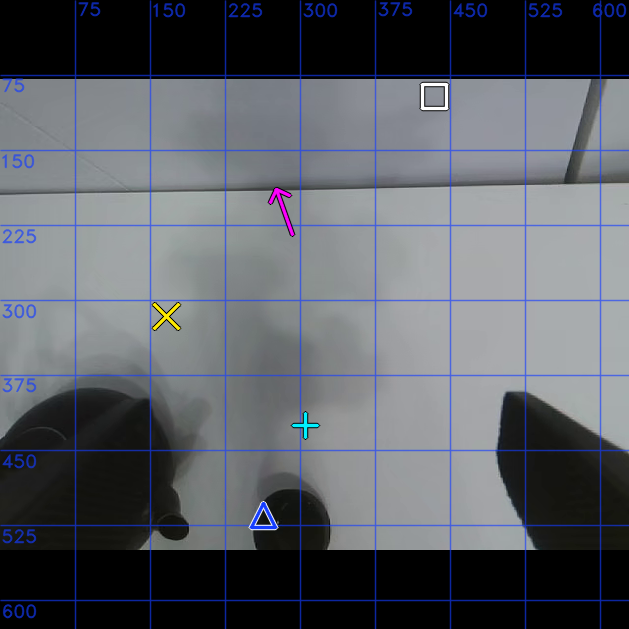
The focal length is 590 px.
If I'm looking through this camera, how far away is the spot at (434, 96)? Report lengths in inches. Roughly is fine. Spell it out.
Sixteen inches

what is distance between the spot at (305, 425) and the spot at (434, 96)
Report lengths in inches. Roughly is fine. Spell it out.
Nine inches

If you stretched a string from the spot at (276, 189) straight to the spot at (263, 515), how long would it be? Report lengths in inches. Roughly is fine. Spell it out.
Eleven inches

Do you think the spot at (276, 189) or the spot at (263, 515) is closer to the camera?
The spot at (263, 515)

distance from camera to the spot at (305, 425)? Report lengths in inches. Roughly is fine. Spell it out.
Sixteen inches

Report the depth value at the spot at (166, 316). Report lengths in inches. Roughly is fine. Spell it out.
Nineteen inches

